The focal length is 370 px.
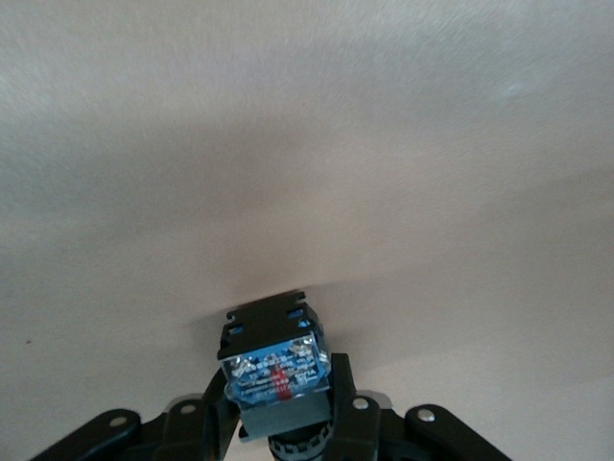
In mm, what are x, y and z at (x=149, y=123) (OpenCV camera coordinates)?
(-52, -36, 120)

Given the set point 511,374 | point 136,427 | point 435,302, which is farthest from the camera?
point 511,374

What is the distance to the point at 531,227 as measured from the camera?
0.154 metres

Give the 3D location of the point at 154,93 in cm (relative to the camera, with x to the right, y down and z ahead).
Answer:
(-4.9, -4.5, 11.7)

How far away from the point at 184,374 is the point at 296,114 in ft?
0.380

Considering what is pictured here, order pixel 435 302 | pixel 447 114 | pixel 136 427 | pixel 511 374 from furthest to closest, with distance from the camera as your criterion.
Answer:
pixel 511 374 > pixel 435 302 > pixel 447 114 > pixel 136 427

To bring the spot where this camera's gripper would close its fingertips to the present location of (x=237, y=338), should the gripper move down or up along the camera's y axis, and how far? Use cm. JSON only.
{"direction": "up", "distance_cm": 2.6}

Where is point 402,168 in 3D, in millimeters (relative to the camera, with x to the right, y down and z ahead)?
(34, -24, 137)

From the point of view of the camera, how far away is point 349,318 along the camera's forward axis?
0.520ft

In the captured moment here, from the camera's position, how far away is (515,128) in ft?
0.449

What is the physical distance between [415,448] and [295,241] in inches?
3.05

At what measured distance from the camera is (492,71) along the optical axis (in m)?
0.128

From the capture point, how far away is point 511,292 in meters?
0.165

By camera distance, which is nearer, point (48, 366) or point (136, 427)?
point (136, 427)

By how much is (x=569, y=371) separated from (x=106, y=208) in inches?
8.91

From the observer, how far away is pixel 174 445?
91mm

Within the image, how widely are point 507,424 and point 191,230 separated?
192 mm

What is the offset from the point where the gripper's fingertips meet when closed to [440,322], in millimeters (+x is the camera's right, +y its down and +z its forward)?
(69, -23, 2)

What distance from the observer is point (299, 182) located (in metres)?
0.134

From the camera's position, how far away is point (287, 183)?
13.3 centimetres

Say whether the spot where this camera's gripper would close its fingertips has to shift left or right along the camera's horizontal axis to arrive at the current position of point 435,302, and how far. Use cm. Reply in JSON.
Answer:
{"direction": "right", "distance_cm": 6.5}

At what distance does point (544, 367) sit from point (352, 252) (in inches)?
4.87

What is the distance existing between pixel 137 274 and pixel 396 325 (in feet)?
0.356

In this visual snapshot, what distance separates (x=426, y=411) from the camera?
0.355 ft

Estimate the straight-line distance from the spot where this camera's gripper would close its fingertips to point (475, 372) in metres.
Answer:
0.093

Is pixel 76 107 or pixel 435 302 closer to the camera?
pixel 76 107
